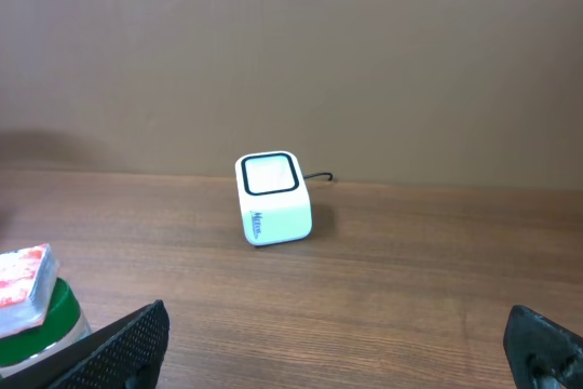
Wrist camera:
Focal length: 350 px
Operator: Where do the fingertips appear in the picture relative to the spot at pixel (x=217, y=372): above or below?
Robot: above
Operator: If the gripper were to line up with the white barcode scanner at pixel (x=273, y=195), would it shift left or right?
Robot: left
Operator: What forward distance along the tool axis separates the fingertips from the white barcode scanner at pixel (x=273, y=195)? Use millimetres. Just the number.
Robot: 340
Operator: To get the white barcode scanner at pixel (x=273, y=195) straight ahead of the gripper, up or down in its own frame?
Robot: down
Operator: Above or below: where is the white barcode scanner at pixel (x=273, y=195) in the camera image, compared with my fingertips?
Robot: above
